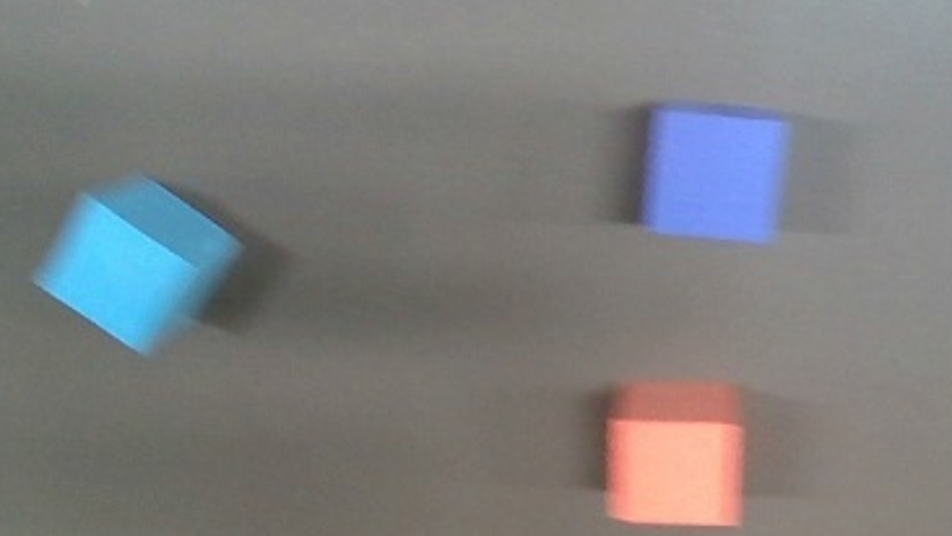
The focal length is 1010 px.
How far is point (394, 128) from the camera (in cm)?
55.0
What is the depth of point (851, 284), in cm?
56.0
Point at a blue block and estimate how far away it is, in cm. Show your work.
Pixel: (133, 266)
Edge pixels: (94, 325), (179, 197)
Size in pixels = √((179 − 94)² + (325 − 197)²) = 154 px
Physical size ≈ 8.3 cm
Depth = focal length × physical size ÷ size in pixels = 1010 × 8.3 ÷ 154 = 54.4 cm
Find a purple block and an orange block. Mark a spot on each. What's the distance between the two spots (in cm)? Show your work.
Purple block: pixel (714, 170), depth ≈ 48.7 cm
Orange block: pixel (672, 454), depth ≈ 53.5 cm
Gap across the image ≈ 14.4 cm
Depth gap = 53.5 − 48.7 = 4.8 cm
Straight-line distance = √(gap across the image² + depth gap²) = √(14.4² + 4.8²) = 15.2 cm
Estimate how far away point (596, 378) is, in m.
0.589
